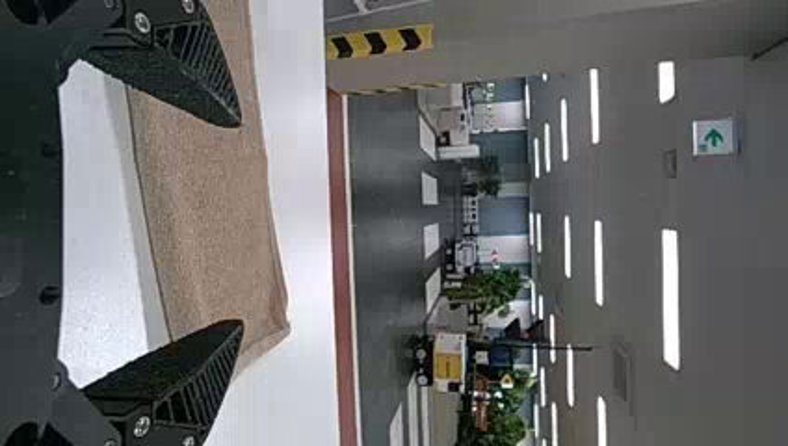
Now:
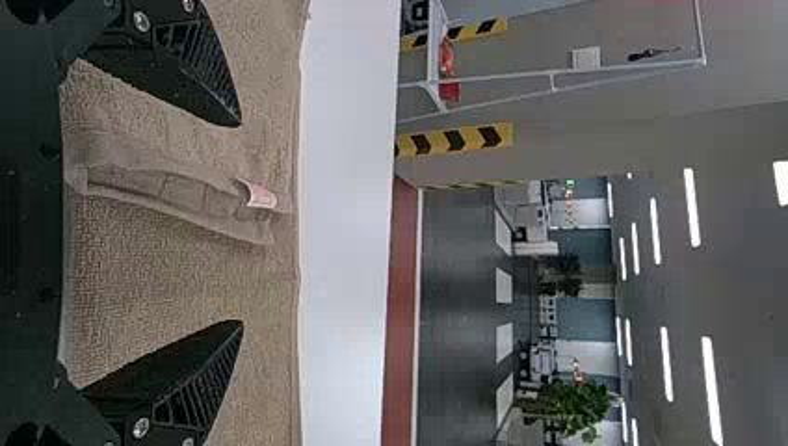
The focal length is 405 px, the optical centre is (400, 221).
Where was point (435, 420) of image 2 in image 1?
[372, 310]
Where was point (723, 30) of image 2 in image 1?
out of view
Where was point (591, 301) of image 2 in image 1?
[509, 200]
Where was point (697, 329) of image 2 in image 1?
[592, 215]
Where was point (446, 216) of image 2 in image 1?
[372, 122]
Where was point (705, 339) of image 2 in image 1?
[597, 222]
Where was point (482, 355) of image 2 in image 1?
[412, 253]
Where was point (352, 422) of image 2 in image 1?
[311, 271]
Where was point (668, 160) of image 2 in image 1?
[573, 60]
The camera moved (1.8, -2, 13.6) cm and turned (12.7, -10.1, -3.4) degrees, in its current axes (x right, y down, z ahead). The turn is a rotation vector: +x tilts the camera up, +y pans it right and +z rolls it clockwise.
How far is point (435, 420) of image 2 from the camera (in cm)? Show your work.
In image 1: (372, 310)
Lens distortion: small
Corrected for the turn = (372, 310) rotated by (-12.7, 10.1, 3.4) degrees = (436, 411)
Disparity in y = 411 - 420 = -9 px, too small to triangulate
Depth by eye ≈ 338.7 cm
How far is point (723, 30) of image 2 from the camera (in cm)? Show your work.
In image 1: out of view, so can't triangulate
Depth by eye ≈ 174.8 cm
